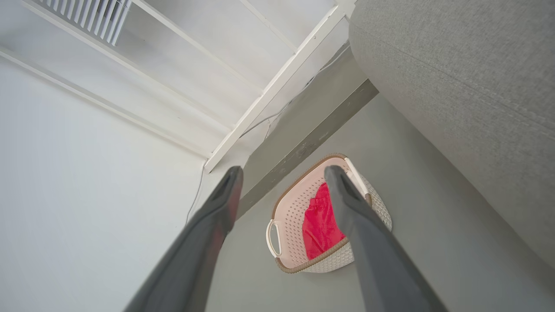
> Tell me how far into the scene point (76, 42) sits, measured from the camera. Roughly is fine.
73 centimeters
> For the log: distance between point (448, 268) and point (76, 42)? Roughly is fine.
126 centimeters
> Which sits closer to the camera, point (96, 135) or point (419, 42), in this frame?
point (419, 42)
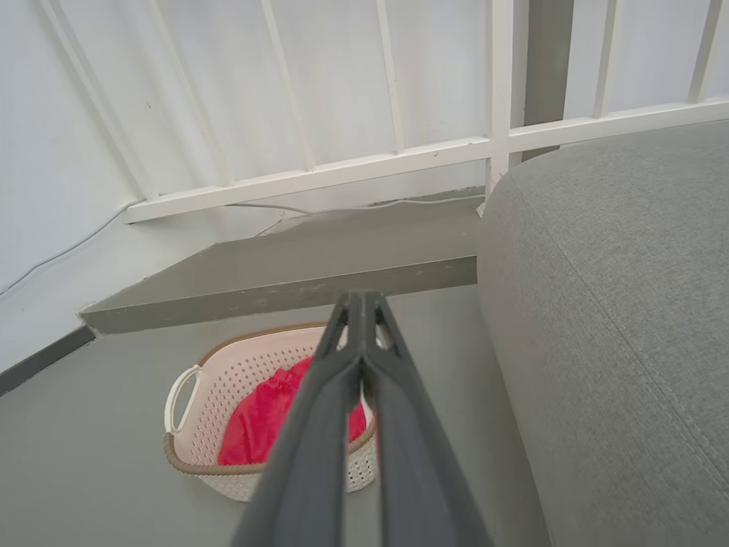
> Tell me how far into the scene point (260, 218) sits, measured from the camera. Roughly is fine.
112 centimeters
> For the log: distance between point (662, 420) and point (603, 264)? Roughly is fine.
13 centimeters
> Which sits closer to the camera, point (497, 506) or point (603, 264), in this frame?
point (603, 264)
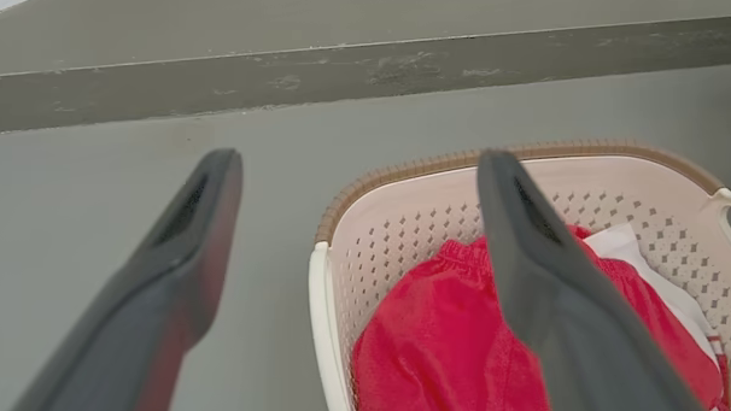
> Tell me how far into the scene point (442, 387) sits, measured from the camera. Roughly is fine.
41 centimeters
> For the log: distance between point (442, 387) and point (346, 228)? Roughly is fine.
12 centimeters
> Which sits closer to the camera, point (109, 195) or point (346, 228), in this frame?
point (346, 228)
